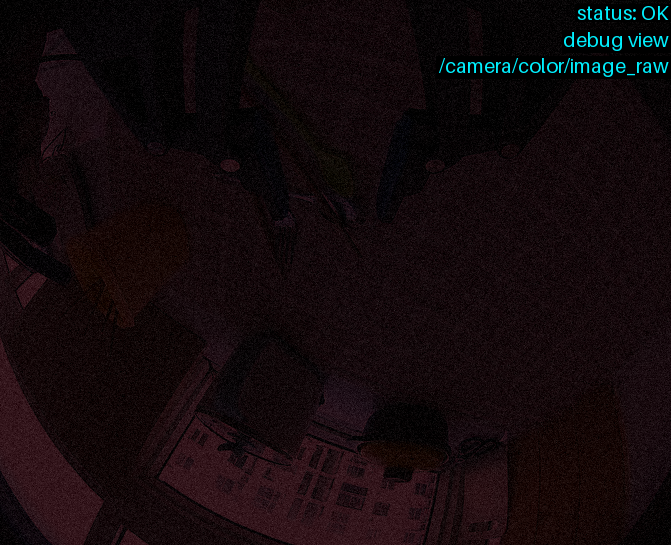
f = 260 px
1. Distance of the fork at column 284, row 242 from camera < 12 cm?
No.
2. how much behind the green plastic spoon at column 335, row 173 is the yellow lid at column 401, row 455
11.3 cm.
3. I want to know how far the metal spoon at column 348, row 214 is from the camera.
21.5 cm.
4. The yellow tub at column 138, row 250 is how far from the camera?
22.7 cm.
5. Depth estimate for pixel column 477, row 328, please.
25.6 cm.
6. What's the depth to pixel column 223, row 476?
39.6 cm.
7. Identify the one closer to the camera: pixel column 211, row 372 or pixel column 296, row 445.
Pixel column 296, row 445.
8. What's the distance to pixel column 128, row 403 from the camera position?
33.2 cm.
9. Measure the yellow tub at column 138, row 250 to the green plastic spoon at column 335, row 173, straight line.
22.9 cm.
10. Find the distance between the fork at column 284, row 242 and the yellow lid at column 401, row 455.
34.5 cm.
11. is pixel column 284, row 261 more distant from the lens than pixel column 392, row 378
No.
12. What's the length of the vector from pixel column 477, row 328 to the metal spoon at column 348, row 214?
19.0 cm.
